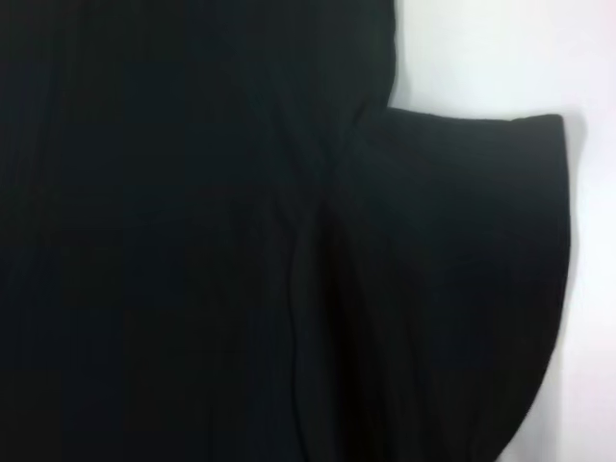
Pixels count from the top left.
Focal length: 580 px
Which is farther away in this picture, the spot at pixel 59,76 or the spot at pixel 88,356? Format: JSON
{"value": "spot at pixel 59,76"}
How far back from the lens is the spot at pixel 177,182, in centimeters? Format: JSON
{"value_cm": 32.8}
In this picture, how far from the camera is the spot at pixel 157,307, in centimeters? Format: JSON
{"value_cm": 31.3}
Which object lies further away from the lens, the spot at pixel 85,329 or the spot at pixel 80,58? Format: JSON
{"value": "spot at pixel 80,58"}
For this image, determine the depth of the spot at pixel 41,91. Use centimeters. Format: JSON
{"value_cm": 40.1}
